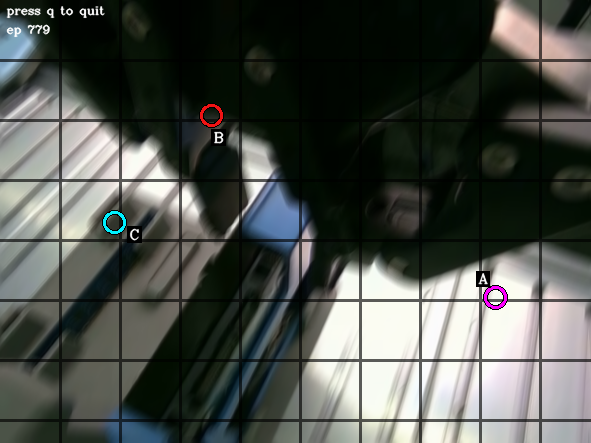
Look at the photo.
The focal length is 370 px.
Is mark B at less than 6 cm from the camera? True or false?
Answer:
False.
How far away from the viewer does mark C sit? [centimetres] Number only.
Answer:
29.8
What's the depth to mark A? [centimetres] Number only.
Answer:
28.9
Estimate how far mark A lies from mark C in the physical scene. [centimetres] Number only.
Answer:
31.2
